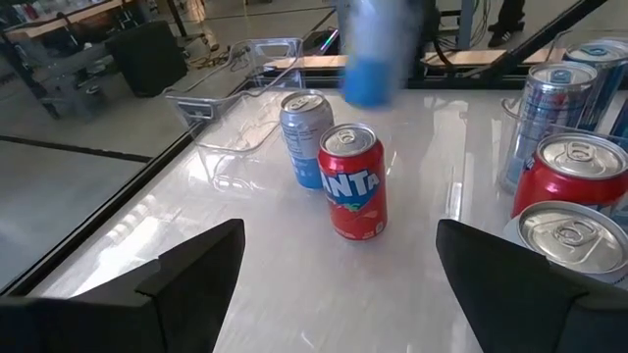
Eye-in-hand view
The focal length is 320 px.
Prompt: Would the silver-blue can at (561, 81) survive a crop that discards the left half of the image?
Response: Yes

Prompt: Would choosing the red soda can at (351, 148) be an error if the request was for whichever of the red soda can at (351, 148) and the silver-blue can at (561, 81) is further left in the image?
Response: No

